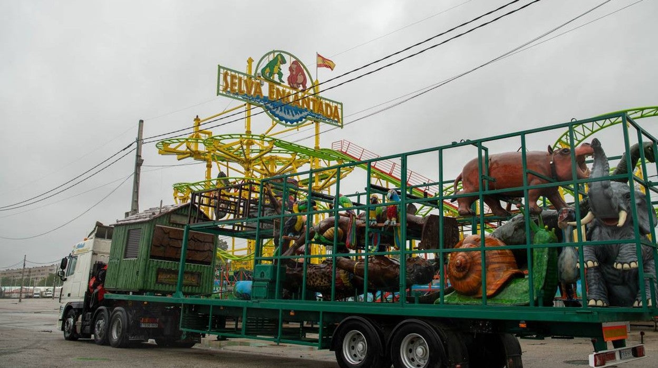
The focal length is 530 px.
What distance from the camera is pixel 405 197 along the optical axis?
9055mm

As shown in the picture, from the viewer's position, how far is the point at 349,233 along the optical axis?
33.5ft

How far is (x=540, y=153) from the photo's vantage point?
825 cm

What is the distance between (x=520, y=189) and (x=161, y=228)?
1051 centimetres

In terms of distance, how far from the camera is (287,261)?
11008 mm

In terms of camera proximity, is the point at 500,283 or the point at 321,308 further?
the point at 321,308

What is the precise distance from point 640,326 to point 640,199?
737 inches

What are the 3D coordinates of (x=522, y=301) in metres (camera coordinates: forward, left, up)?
(7.40, -2.72, -1.65)

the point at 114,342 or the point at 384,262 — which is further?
the point at 114,342

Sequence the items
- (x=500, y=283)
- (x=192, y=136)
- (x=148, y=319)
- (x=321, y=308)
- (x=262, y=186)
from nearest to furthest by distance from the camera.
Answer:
(x=500, y=283), (x=321, y=308), (x=262, y=186), (x=148, y=319), (x=192, y=136)

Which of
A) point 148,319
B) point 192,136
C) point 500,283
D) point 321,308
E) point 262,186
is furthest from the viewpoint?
point 192,136

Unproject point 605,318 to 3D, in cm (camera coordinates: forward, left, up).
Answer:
(652, -341, -167)

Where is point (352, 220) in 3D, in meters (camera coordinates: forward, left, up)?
(10.26, -0.46, -0.70)

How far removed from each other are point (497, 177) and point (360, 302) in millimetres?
3077

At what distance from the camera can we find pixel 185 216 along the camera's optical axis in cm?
1576

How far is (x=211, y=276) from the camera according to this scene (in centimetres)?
1576

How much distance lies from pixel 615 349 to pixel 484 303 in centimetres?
169

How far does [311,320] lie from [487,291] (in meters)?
3.38

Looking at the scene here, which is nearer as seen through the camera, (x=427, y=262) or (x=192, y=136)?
(x=427, y=262)

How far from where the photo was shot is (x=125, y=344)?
13.7 metres

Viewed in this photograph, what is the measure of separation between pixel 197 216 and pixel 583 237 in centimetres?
869

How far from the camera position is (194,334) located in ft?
44.6

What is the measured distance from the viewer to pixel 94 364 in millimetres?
10195
